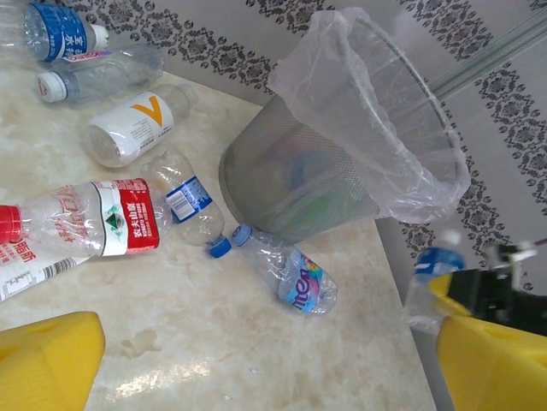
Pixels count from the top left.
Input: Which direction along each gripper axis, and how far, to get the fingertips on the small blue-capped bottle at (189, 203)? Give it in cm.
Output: Left: 10.4 centimetres, down: 11.1 centimetres, forward: 32.0 centimetres.
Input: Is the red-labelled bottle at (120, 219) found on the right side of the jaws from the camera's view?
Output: No.
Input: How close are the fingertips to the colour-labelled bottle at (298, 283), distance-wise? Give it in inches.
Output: Roughly 16.3 inches.
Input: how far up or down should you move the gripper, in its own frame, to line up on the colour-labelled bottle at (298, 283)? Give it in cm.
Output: Down: 24.7 centimetres.
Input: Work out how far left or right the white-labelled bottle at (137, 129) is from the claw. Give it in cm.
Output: Left: 16.2 centimetres.
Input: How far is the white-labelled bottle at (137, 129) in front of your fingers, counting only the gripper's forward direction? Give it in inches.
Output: Roughly 13.3 inches.
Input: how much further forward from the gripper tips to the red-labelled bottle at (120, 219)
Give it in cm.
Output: Roughly 24.3 centimetres.
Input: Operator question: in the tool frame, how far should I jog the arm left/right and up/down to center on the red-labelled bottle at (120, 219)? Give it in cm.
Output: Left: 15.9 centimetres, down: 9.5 centimetres.
